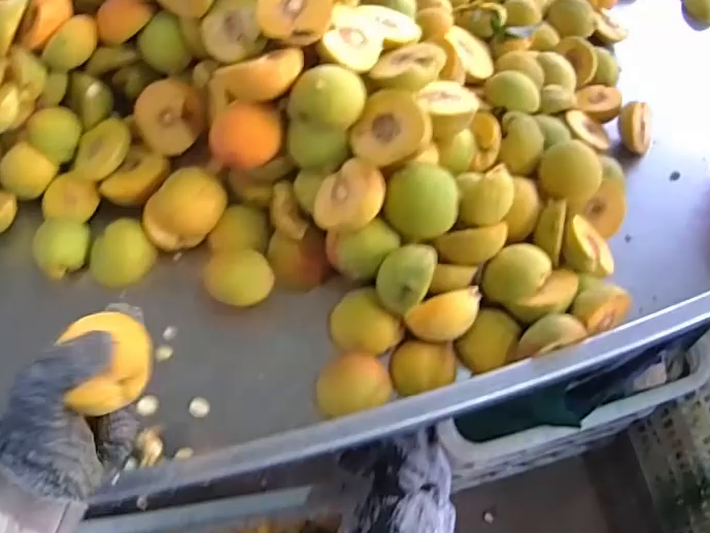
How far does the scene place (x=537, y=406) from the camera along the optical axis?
641mm

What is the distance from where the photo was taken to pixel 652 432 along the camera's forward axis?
0.877 m

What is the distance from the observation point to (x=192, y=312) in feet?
1.750

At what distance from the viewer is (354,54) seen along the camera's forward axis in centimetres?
49.9

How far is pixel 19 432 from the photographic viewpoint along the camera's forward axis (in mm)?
299

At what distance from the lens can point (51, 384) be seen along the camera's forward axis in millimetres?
306

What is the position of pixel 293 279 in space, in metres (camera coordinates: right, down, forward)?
(-0.052, 0.011, 0.540)

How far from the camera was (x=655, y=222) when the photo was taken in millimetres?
620

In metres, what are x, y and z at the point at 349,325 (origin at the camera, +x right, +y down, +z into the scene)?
(-0.004, 0.047, 0.513)

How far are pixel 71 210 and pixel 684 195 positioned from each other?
0.646 m

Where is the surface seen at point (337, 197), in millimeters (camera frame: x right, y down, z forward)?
(-13, -54, 498)

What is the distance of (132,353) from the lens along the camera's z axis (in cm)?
34.1

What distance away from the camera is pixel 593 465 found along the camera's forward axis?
2.874ft
